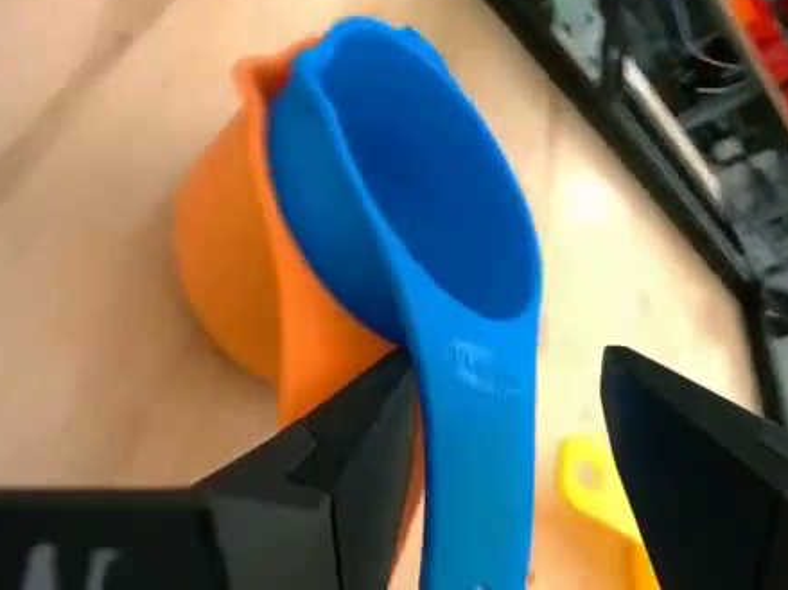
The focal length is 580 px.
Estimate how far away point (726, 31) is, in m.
2.824
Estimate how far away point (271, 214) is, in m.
0.107
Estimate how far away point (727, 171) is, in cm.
372.5
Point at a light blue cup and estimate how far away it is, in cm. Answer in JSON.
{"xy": [395, 183], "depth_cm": 17.0}
